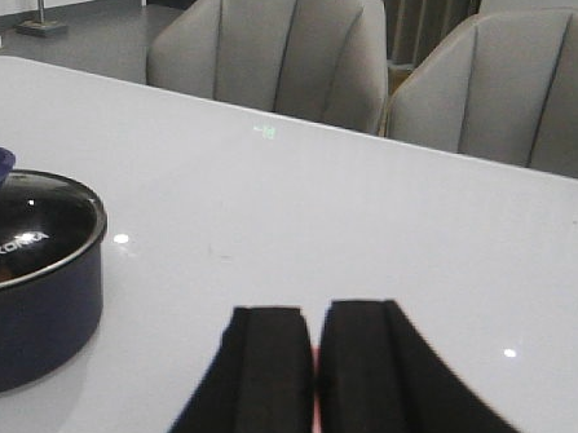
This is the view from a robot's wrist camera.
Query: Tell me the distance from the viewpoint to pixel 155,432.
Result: 414 mm.
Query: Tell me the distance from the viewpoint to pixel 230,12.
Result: 1218 mm.
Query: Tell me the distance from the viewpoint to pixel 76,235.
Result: 449 mm.
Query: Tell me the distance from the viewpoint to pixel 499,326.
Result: 533 mm.
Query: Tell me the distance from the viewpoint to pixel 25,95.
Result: 955 mm.
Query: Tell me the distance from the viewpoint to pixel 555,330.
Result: 534 mm.
